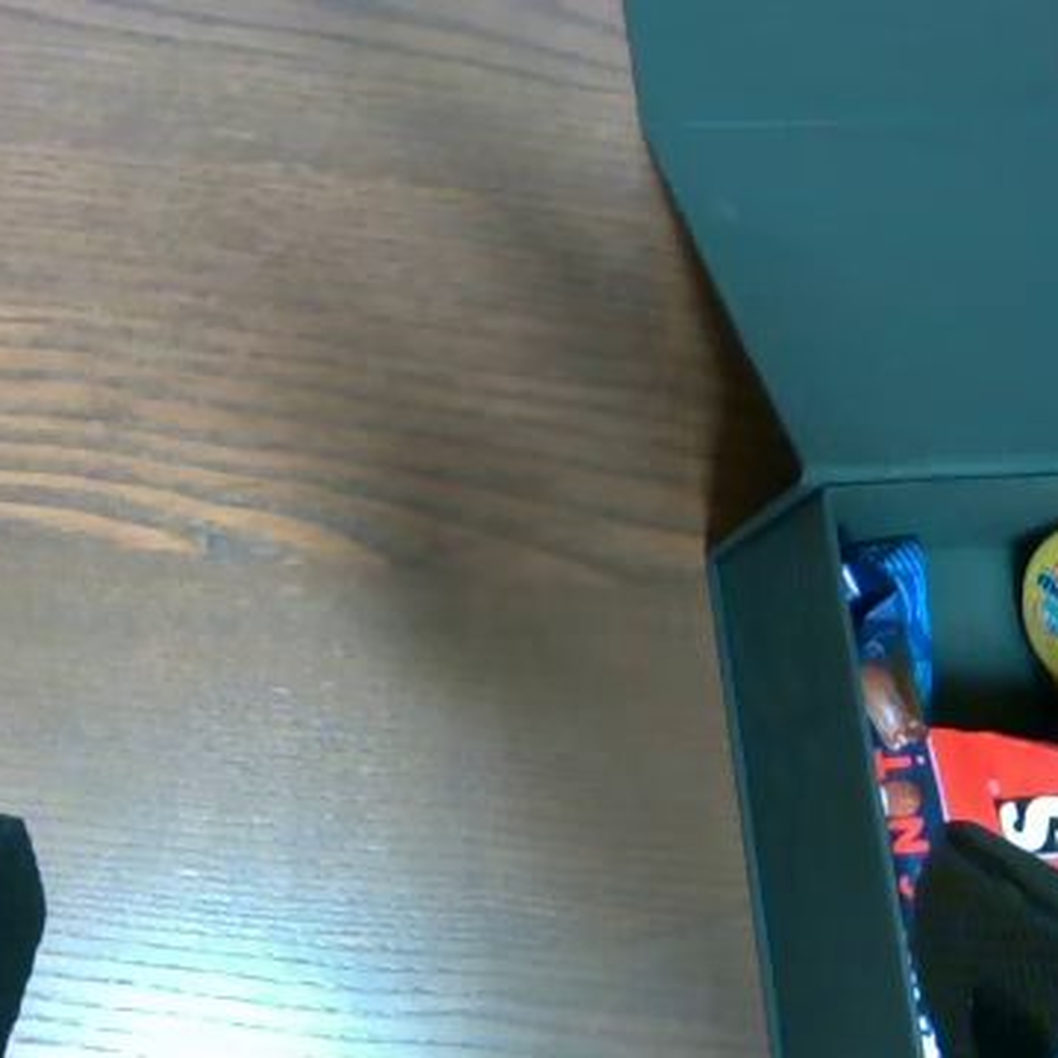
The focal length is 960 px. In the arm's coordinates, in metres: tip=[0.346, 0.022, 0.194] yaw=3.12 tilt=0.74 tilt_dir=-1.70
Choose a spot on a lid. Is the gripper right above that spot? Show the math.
Lid: at (1021, 312)
Spot straight below the gripper: (400, 824)
Gap right in the picture ~ 0.184 m
Gap up in the picture ~ 0.152 m
Picture right, in the arm's axes = (cos(yaw), sin(yaw)) = (cos(3.12), sin(3.12)) = (-1.000, 0.022)
Picture up, in the arm's axes = (-sin(yaw), cos(yaw)) = (-0.022, -1.000)
Move = gap right * picture right + gap up * picture up = 0.184 * (-1.000, 0.022) + 0.152 * (-0.022, -1.000) = (-0.187, -0.148) m
Target = tip + move = (0.346, 0.022) + (-0.187, -0.148) = (0.159, -0.126) m
Length of the move = sqrt((-0.187)**2 + (-0.148)**2) = 0.238 m
Lined up (within 0.02 m)? 0.238 >= 0.02, so no
